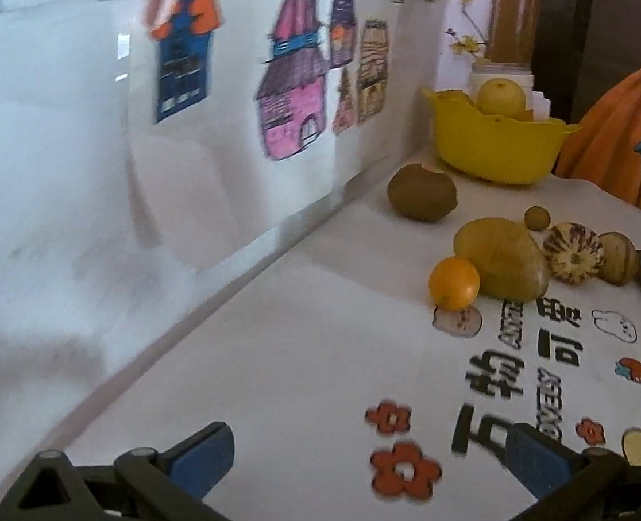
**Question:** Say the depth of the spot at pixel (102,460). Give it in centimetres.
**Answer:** Roughly 15.0 cm.

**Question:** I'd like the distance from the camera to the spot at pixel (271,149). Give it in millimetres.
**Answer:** Roughly 262 mm.

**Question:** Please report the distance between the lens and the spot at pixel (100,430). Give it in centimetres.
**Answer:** Roughly 16.4 cm.

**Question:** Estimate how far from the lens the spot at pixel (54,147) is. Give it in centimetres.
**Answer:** Roughly 13.6 cm.

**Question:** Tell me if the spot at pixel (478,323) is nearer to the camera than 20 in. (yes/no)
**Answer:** Yes.

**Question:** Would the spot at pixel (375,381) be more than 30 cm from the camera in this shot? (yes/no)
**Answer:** No.

